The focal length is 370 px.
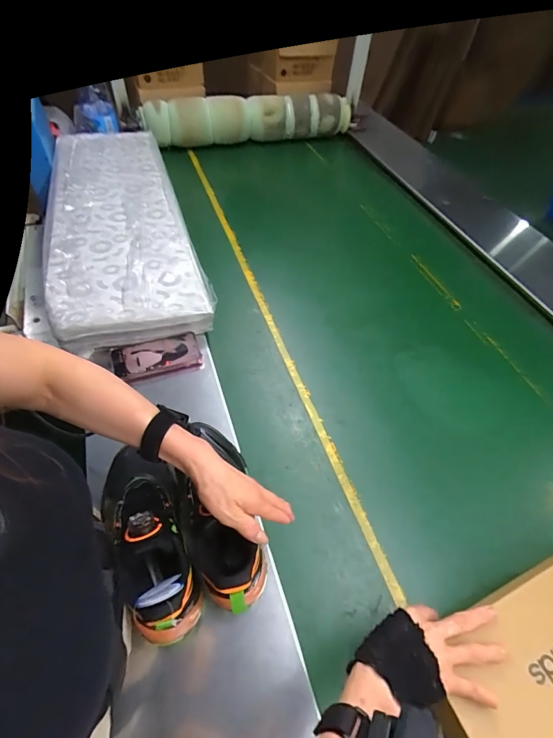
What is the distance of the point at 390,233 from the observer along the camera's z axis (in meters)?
1.20

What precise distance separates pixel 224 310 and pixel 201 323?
16.5cm

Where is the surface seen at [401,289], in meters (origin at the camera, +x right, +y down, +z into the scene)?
(0.380, -0.243, 1.118)

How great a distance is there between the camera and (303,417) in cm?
68.5

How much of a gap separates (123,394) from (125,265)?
19.17 inches

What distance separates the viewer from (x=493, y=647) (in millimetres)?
387

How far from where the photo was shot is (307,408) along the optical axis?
2.288 feet

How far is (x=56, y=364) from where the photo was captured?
0.39 metres

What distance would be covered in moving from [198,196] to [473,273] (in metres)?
0.87

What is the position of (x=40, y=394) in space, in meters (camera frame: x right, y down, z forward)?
(-0.250, 0.027, 0.387)

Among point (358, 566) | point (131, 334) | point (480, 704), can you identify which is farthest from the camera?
point (131, 334)

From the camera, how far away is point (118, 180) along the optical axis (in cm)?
101.6

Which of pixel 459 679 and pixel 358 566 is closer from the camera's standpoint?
pixel 459 679

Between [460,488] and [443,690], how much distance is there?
1.132 feet

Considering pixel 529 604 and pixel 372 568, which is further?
pixel 372 568

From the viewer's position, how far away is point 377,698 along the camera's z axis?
332 millimetres

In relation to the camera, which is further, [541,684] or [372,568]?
[372,568]

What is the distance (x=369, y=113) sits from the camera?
74.81 inches

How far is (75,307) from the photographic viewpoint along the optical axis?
27.23 inches

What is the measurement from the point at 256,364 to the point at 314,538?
348mm

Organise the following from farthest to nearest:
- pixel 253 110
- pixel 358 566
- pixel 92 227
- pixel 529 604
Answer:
pixel 253 110
pixel 92 227
pixel 358 566
pixel 529 604

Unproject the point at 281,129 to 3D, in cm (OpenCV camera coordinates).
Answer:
(1.9, -95.0, 145.7)

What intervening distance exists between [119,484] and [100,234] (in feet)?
1.95
